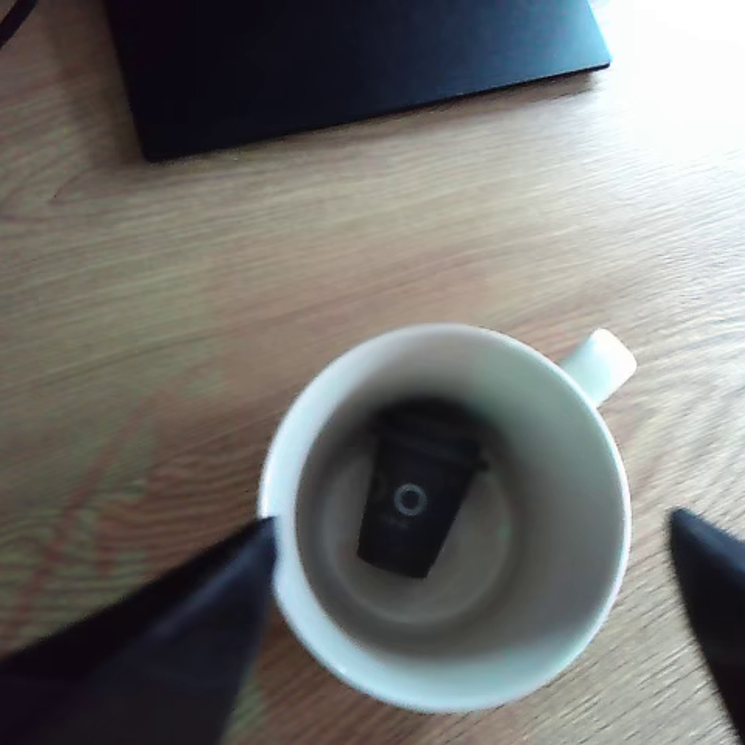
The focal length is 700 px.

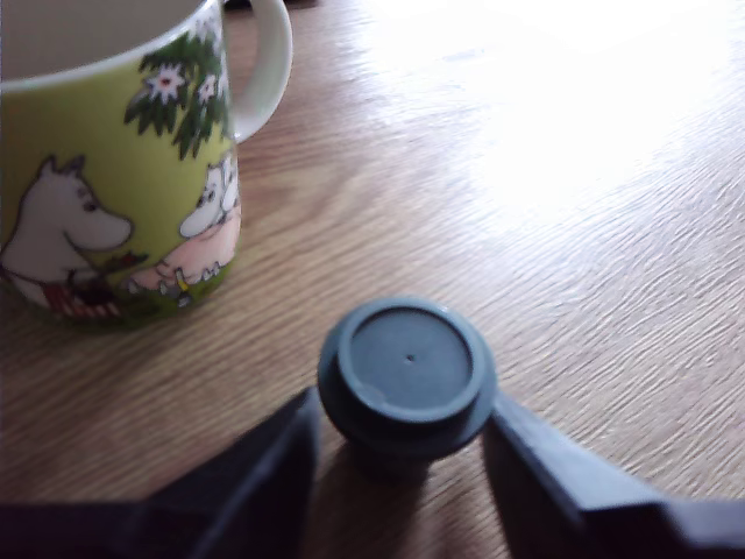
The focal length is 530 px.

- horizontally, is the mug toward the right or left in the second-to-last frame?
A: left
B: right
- B: right
